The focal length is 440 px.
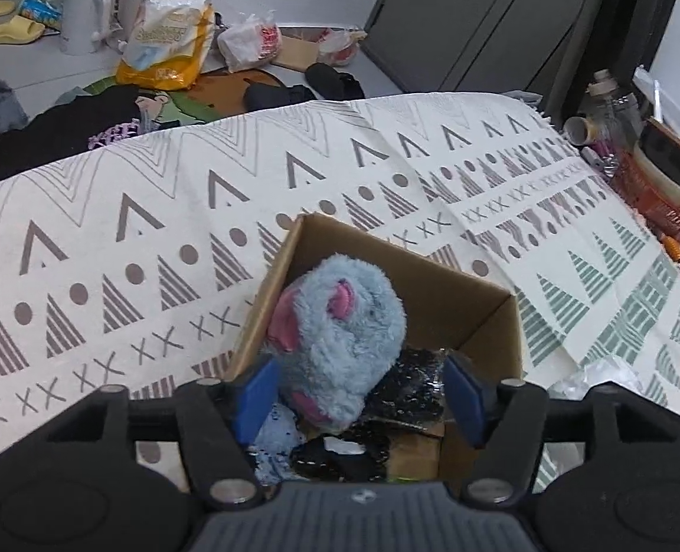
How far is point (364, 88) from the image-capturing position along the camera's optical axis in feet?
4.33

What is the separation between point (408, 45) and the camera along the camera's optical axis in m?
1.35

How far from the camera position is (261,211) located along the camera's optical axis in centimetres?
35.0

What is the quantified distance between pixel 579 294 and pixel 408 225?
21.0 centimetres

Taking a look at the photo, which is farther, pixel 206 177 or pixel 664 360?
pixel 664 360

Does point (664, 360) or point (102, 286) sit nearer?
point (102, 286)

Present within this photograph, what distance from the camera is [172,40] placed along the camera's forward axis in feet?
2.95

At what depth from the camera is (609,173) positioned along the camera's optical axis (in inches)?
25.99

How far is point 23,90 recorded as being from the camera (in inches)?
32.73

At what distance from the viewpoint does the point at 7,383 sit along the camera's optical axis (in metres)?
0.21

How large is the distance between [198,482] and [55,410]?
0.22 meters

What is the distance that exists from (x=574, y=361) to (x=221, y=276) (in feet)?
0.99

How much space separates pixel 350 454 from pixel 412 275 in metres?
0.11

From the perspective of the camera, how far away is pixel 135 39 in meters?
0.87

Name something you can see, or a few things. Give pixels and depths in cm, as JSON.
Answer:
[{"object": "patterned cloth", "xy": [131, 242], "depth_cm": 29.4}, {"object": "blue plush toy", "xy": [337, 329], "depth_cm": 23.8}, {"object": "open cardboard box", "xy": [490, 329], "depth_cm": 27.0}]

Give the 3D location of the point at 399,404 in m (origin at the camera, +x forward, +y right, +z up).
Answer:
(0.250, 0.035, -0.076)

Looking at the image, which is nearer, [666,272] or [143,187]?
[143,187]

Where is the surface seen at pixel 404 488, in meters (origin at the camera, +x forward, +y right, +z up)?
(0.061, 0.010, -0.033)
